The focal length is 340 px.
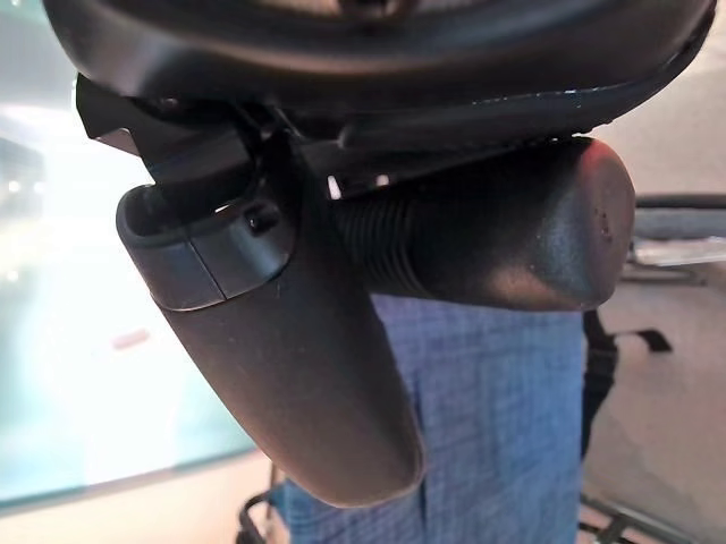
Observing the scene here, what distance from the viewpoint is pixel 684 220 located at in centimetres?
32.7

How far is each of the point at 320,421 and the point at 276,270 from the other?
0.115 feet

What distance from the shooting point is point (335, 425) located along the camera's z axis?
0.07 meters

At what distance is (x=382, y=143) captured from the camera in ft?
0.21

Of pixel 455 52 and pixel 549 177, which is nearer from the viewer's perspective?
pixel 455 52

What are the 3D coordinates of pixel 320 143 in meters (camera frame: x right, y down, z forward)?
(-0.009, -0.030, 0.073)

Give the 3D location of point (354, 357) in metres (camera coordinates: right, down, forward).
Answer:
(-0.002, 0.015, 0.071)

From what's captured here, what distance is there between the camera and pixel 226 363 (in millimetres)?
67

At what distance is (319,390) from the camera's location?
0.07 m

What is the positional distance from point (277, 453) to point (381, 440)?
0.079ft

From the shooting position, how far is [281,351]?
0.07 m

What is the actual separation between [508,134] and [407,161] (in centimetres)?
2.5

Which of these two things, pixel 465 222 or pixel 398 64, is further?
pixel 465 222

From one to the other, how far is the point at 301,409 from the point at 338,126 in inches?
2.22

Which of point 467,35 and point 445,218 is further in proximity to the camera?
point 445,218

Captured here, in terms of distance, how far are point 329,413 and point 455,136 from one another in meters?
0.06

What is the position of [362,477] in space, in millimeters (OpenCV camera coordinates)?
(0, 46, 82)

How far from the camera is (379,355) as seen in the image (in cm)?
7.6

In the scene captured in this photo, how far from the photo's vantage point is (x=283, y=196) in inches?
2.37

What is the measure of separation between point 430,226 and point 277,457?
0.220ft

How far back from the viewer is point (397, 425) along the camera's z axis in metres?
0.08
